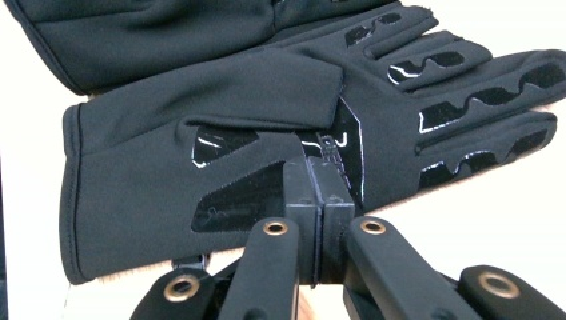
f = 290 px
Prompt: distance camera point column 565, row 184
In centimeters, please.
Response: 14.0 cm.

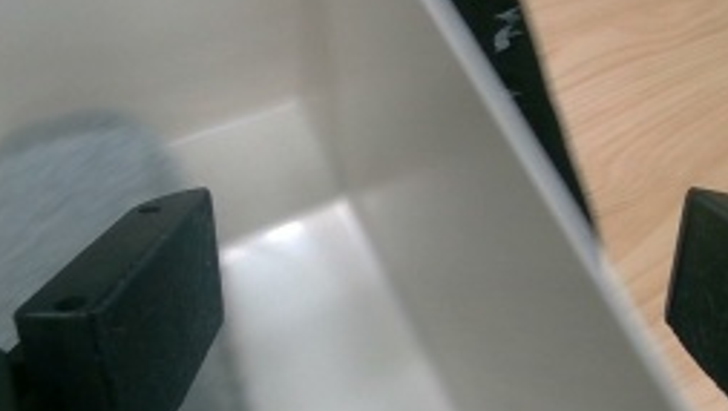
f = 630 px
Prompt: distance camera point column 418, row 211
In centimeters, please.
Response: 22.9 cm.

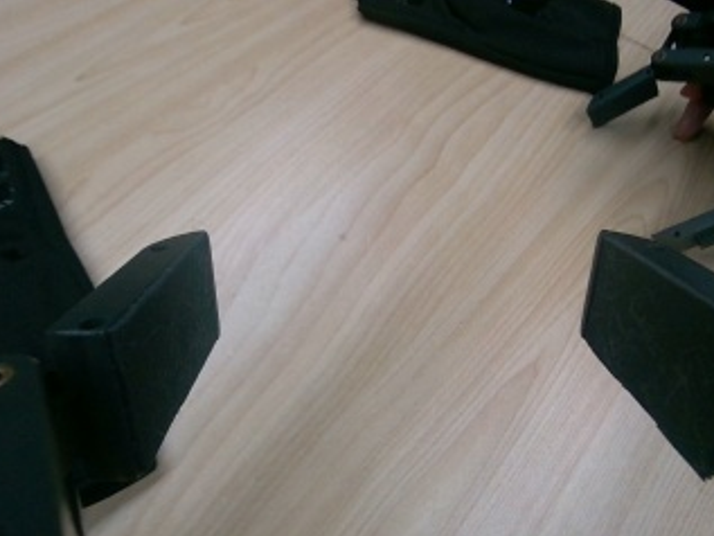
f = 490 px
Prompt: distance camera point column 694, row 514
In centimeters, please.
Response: 20.7 cm.

